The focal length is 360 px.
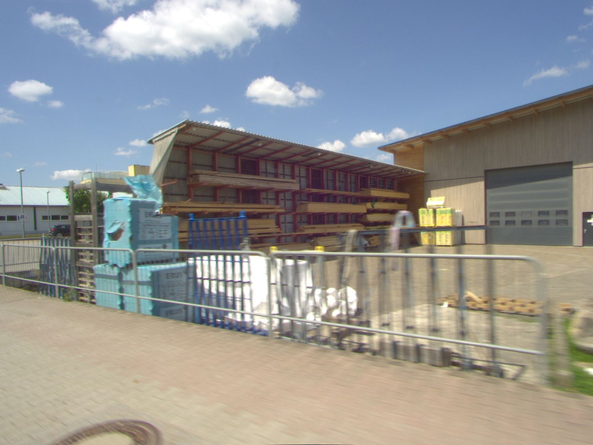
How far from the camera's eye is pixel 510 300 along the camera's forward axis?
25.1 ft

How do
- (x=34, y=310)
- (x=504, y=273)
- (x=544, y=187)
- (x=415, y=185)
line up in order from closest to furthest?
(x=34, y=310), (x=504, y=273), (x=544, y=187), (x=415, y=185)

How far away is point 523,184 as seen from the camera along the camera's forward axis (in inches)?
1018

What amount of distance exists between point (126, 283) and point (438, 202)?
967 inches

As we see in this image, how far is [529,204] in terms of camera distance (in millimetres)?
25625

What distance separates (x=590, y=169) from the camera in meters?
22.9

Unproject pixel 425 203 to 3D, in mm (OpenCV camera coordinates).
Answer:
(10947, -1554, 30473)

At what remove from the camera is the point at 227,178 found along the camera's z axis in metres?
17.0

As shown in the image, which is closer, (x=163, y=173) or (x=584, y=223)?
(x=163, y=173)

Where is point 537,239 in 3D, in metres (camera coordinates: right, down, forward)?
(17.17, 1.18, 25.26)

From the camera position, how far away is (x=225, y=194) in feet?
60.6

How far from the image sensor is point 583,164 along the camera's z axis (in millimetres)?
23191

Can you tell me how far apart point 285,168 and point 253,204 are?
3.89 meters

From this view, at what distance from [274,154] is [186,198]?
510 cm

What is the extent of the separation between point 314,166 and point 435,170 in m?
12.5

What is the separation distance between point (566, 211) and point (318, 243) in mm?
17241

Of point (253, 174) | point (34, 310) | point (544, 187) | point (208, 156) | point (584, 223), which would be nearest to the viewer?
point (34, 310)

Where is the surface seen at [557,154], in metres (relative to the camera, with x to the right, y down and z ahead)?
(17.69, -4.44, 24.15)

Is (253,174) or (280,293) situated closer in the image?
(280,293)

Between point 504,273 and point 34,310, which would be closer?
point 34,310

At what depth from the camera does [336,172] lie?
25036mm

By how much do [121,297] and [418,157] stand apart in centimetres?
2815

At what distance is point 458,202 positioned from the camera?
28.6 metres
